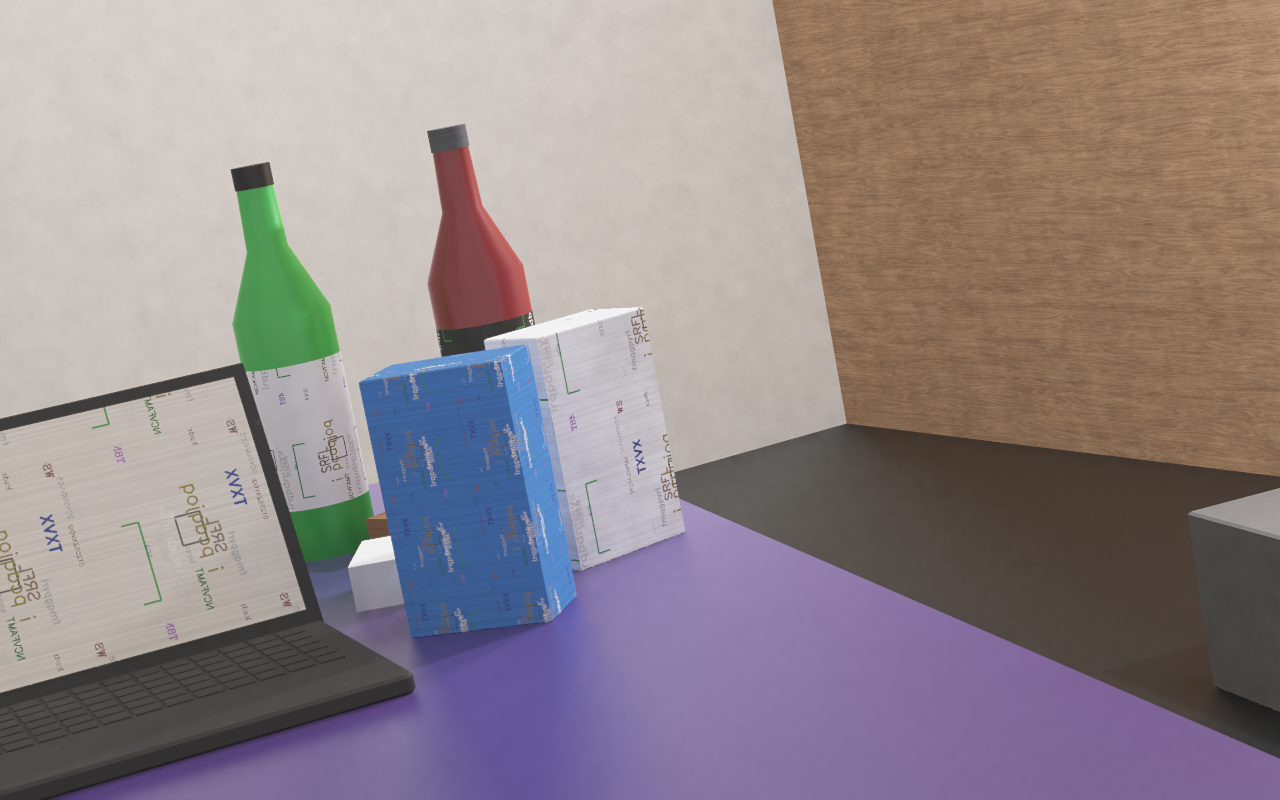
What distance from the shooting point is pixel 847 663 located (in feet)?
4.24

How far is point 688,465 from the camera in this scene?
5874mm

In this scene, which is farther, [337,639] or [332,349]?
[332,349]

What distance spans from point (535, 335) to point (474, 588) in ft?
0.64

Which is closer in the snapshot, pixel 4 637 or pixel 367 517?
pixel 4 637

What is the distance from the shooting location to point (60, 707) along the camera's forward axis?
1471mm

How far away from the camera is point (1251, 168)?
451.9 cm

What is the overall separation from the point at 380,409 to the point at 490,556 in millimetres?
114

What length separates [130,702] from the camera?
1.45 meters

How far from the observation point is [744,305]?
591.9 centimetres

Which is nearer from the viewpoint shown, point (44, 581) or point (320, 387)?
point (44, 581)

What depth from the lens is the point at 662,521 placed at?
5.504 ft

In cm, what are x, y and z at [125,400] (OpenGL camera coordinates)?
(-33.8, 0.0, -158.9)

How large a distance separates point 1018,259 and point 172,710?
158.08 inches

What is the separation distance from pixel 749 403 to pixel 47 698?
4489 millimetres

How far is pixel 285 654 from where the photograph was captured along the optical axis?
1498 millimetres

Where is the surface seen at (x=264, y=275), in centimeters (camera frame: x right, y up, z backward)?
(-28.2, 9.4, -181.8)
